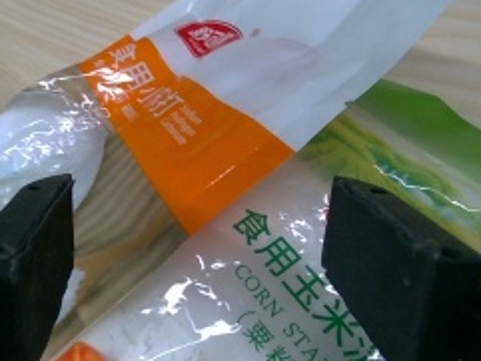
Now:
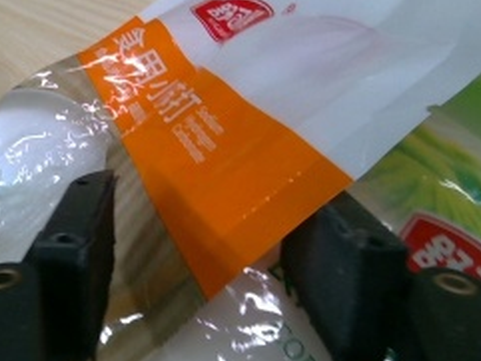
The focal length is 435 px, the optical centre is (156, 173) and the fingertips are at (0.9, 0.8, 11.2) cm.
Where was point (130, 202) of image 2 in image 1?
[126, 176]
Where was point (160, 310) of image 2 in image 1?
[151, 249]
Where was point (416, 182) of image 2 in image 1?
[344, 160]
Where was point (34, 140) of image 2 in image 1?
[41, 133]
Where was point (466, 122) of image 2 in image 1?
[377, 115]
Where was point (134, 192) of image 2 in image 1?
[130, 168]
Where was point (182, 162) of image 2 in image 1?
[169, 145]
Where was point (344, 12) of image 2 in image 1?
[295, 36]
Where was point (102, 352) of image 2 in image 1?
[103, 285]
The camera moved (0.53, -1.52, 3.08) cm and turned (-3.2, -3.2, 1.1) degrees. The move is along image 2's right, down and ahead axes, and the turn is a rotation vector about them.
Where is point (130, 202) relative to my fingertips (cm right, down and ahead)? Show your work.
Same point in image 1: (126, 176)
Lens distortion: small
Corrected for the turn = (126, 176) rotated by (3.2, 3.2, -1.1) degrees = (150, 152)
Parallax in y = 152 - 202 = -50 px
Pixels from centre = 152 - 173 = -21 px
Depth = (focal length * move down - pixels from centre * move ahead) / parallax = (435 * (-1.52) - (-21) * 3.08) / (-50) = (-661.2 - (-64.68)) / (-50) = -596.52 / (-50) = 11.9 cm
Right of the camera = (x - centre x) * depth / focal length = (130 - 156) * 11.9 / 435 = -0.7 cm
Down from the camera = (y - centre y) * depth / focal length = (202 - 173) * 11.9 / 435 = 0.8 cm
From the fingertips = (right, down, depth) - fingertips = (-0.7, 0.8, 11.9) - (0.9, 0.8, 11.2) = (-1.6, 0.0, 0.7) cm
Between the fingers? maybe
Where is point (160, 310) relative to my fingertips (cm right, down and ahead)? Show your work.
Same point in image 1: (151, 249)
Lens distortion: small
Corrected for the turn = (151, 249) rotated by (3.2, 3.2, -1.1) degrees = (176, 224)
Parallax in y = 224 - 310 = -86 px
Pixels from centre = 224 - 173 = 51 px
Depth = (focal length * move down - pixels from centre * move ahead) / parallax = (435 * (-1.52) - 51 * 3.08) / (-86) = (-661.2 - 157.08) / (-86) = -818.28 / (-86) = 9.5 cm
Right of the camera = (x - centre x) * depth / focal length = (160 - 156) * 9.5 / 435 = 0.1 cm
Down from the camera = (y - centre y) * depth / focal length = (310 - 173) * 9.5 / 435 = 3.0 cm
From the fingertips = (right, down, depth) - fingertips = (0.1, 3.0, 9.5) - (0.9, 0.8, 11.2) = (-0.8, 2.2, -1.7) cm
Between the fingers? maybe
